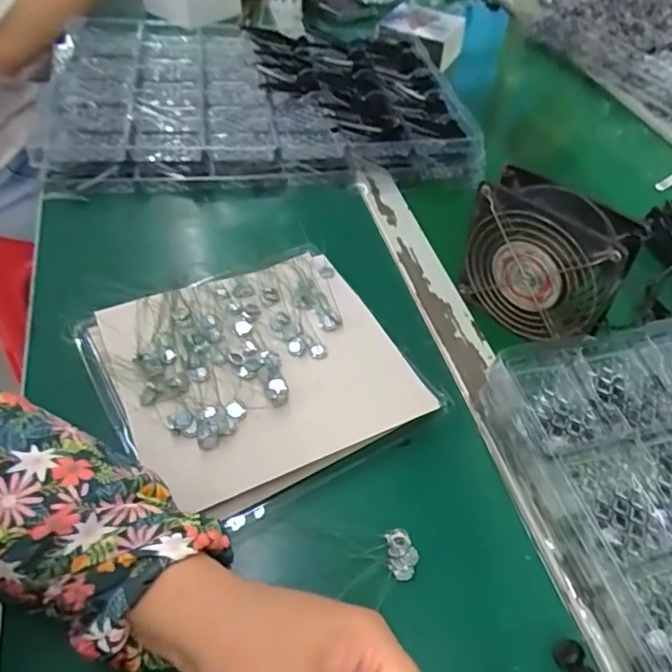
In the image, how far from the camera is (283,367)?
1.311 feet

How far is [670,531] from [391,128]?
18.42 inches

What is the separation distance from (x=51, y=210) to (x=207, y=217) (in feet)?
0.465

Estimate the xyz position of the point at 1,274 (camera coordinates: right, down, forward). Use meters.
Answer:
(-0.636, -0.115, 1.114)

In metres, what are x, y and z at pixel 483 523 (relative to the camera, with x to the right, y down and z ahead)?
(0.094, 0.120, 0.340)

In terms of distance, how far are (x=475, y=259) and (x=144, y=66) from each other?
0.471 metres

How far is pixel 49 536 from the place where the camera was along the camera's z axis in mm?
259

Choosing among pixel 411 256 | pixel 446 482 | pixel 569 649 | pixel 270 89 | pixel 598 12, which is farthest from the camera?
pixel 598 12

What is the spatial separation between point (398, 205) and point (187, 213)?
0.213 metres

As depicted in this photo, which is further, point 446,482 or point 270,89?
point 270,89

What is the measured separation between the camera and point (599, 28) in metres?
0.909

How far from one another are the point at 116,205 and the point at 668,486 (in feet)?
1.701

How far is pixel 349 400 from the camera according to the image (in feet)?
1.231

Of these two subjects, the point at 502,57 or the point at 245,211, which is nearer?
the point at 245,211

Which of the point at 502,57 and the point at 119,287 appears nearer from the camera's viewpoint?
the point at 119,287

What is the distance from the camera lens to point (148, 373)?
39.4cm

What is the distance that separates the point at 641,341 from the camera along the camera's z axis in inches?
15.40

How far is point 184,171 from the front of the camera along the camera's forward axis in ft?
1.874

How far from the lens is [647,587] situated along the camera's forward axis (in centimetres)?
27.8

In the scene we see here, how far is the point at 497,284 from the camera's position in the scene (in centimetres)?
45.2

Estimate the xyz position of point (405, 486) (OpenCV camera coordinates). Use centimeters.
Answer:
(4.6, 9.8, 35.2)

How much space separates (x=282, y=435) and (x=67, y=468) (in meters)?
0.122

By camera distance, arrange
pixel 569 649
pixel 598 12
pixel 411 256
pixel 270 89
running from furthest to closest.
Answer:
1. pixel 598 12
2. pixel 270 89
3. pixel 411 256
4. pixel 569 649
